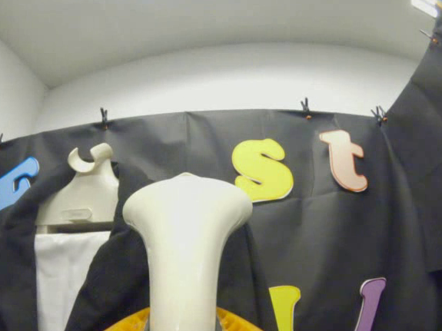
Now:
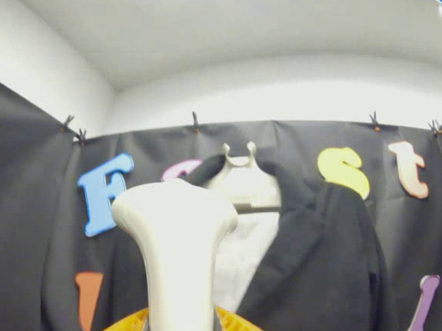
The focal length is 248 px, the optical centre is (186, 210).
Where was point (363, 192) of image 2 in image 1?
[285, 187]
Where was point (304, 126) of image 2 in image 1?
[221, 117]
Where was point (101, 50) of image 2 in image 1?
[35, 46]
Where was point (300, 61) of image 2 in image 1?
[235, 50]
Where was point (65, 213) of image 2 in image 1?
out of view
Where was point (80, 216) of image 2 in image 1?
out of view
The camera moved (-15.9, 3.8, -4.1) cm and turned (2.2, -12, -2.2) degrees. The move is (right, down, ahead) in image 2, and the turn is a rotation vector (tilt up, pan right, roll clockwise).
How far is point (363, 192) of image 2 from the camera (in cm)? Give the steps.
In image 1: (285, 187)
Lens distortion: too large to triangulate
Depth ≈ 66.9 cm
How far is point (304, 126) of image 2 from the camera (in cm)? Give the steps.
In image 1: (221, 117)
Lens distortion: too large to triangulate
Depth ≈ 85.5 cm
